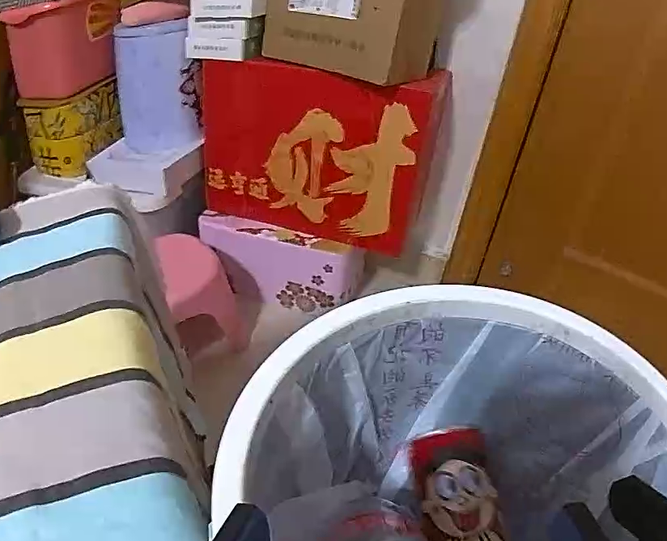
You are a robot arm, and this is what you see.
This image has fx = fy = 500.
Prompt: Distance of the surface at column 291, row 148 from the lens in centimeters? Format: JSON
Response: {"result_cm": 81}

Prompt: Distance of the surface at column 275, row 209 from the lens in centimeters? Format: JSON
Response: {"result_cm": 90}

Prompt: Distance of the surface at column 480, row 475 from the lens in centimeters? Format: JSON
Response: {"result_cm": 27}

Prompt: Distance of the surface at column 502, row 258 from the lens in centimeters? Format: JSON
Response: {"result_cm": 91}

